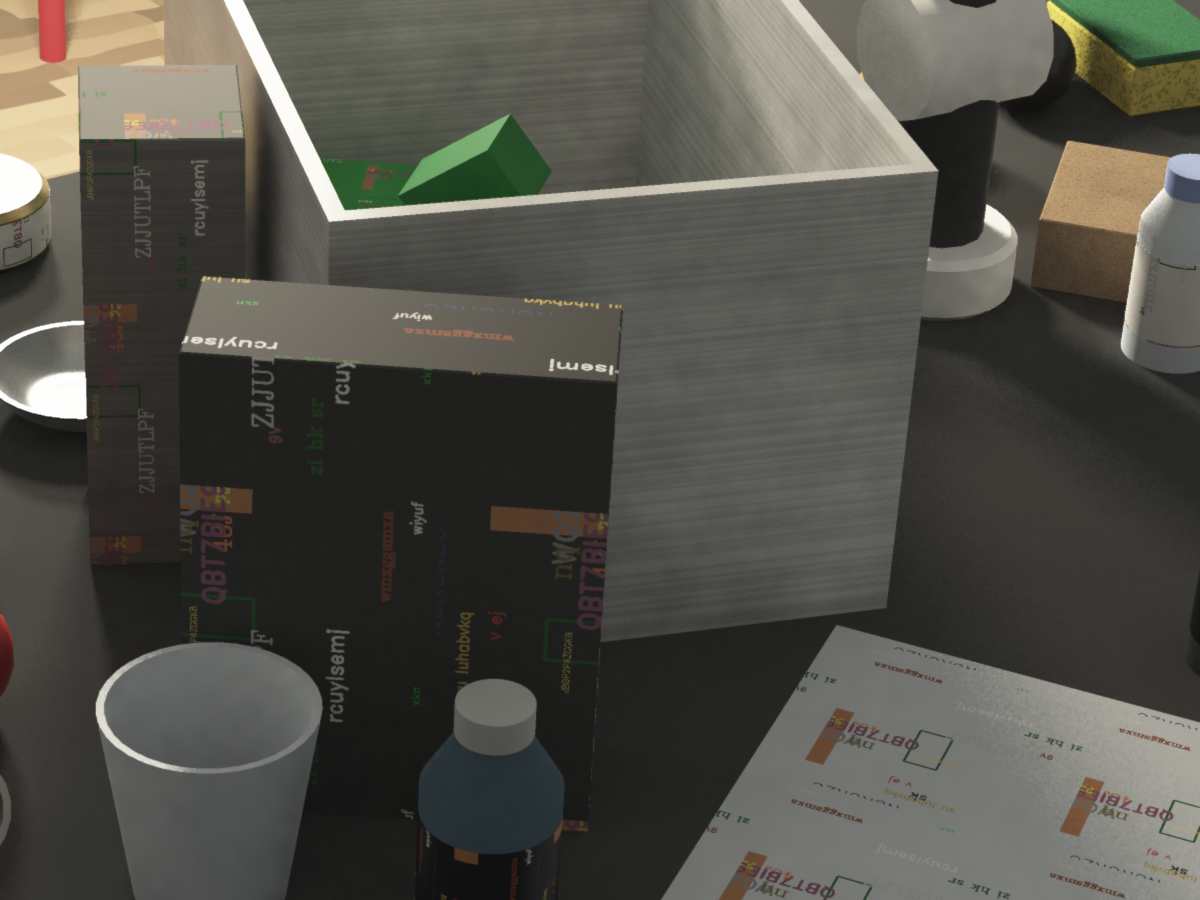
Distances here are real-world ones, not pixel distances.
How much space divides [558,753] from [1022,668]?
0.247 m

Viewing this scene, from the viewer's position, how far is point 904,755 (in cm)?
142.7

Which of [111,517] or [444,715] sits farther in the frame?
[111,517]

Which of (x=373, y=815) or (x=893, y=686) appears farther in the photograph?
(x=893, y=686)

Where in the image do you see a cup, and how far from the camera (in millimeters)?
[214,808], 1257 millimeters

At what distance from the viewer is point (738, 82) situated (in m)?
1.625

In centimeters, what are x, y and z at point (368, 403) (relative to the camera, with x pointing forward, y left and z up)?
(127.0, 8.7, 1.8)

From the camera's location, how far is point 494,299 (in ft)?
4.300

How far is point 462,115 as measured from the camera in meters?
1.758

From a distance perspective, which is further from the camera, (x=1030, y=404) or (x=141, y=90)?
(x=1030, y=404)

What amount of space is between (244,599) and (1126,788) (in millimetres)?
382

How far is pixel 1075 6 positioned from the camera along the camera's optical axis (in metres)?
2.027

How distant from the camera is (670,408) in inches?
56.45

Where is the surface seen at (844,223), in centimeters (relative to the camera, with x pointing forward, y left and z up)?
(141.0, -10.2, 9.5)

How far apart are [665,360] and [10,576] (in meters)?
0.318

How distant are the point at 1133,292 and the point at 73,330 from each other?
0.535 meters

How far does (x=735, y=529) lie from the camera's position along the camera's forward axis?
1477 millimetres

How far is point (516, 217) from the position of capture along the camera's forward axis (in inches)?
53.70
